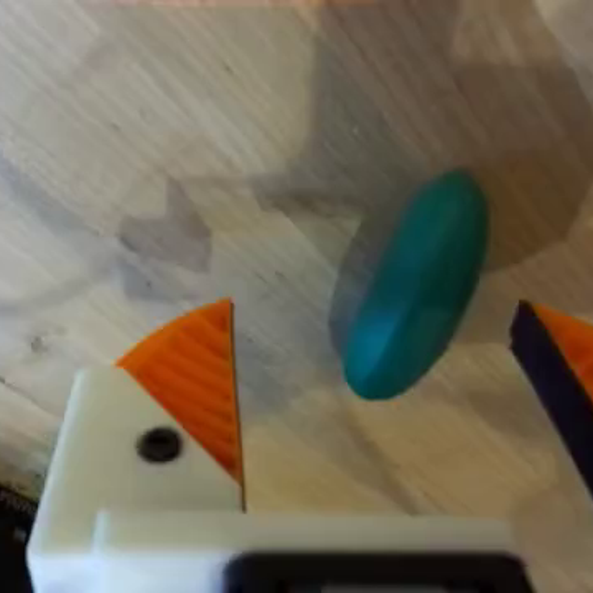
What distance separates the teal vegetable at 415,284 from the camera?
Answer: The depth is 19 centimeters.
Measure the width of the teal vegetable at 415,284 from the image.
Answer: I'd say 3 centimeters.
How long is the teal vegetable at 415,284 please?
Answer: It's 9 centimeters long.
